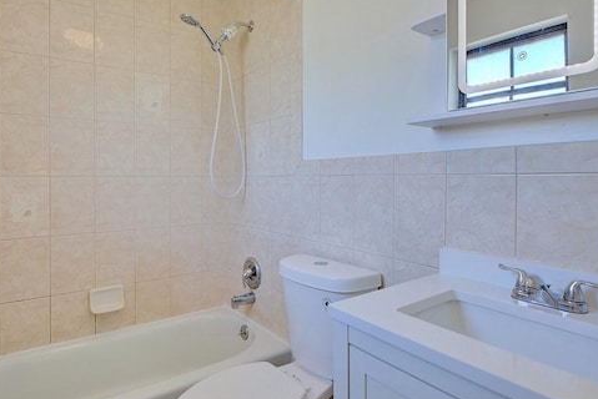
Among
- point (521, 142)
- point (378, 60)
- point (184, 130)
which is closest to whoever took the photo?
point (521, 142)

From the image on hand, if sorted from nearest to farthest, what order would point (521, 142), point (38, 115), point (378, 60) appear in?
point (521, 142) < point (378, 60) < point (38, 115)

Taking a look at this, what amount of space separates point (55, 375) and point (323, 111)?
1745mm

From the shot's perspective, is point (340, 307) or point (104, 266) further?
point (104, 266)

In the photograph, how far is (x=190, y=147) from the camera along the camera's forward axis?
6.92ft

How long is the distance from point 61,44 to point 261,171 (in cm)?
117

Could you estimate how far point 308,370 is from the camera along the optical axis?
1.40 metres

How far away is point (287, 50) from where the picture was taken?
68.1 inches

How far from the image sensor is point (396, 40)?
123 centimetres

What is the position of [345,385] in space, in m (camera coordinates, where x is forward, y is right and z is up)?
(0.89, 0.11, -0.45)

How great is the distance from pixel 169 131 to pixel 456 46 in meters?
1.57

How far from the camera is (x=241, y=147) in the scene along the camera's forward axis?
2.03 metres

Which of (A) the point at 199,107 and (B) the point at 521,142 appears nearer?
(B) the point at 521,142

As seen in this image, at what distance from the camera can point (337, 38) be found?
1.46 m

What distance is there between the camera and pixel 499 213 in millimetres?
1001

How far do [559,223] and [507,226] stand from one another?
0.39 feet

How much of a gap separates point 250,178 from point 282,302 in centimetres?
70

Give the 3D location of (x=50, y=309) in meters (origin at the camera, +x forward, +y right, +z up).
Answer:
(1.74, -1.21, -0.54)

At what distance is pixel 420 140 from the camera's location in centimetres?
118

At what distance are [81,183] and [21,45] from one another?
0.70 m

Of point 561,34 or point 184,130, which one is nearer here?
point 561,34

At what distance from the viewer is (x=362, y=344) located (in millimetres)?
829

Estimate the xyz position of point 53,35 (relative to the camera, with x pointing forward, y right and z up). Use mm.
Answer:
(1660, -1203, 804)
